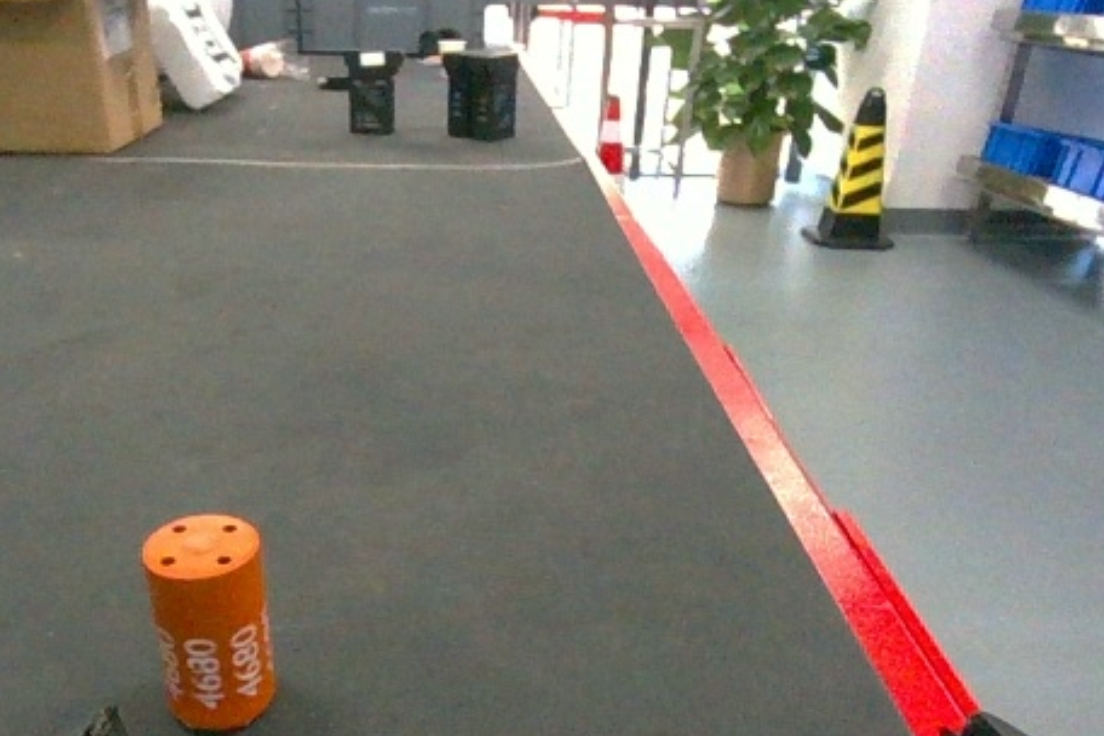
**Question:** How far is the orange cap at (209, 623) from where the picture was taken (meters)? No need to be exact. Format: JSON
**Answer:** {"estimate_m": 0.36}

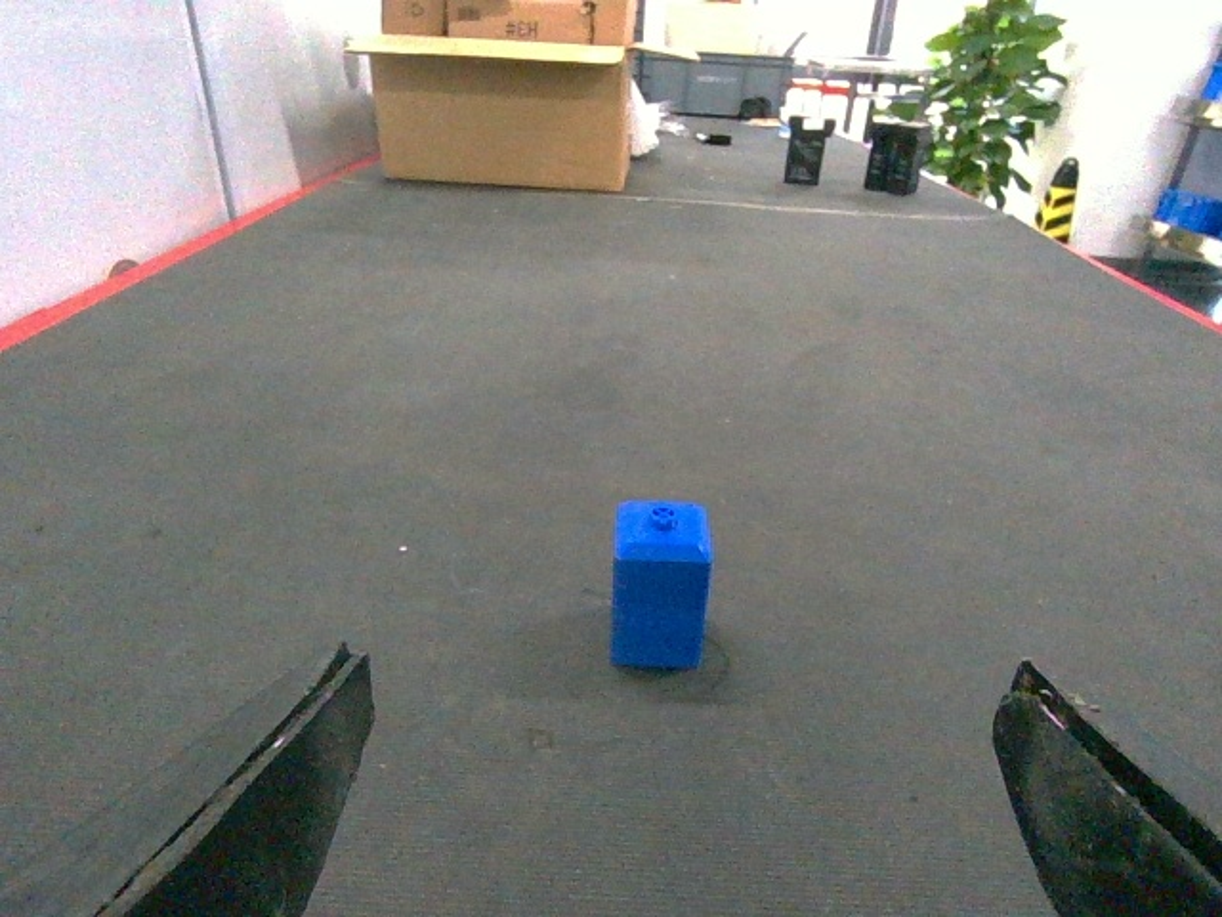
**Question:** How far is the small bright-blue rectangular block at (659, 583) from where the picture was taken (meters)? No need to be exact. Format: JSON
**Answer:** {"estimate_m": 0.36}

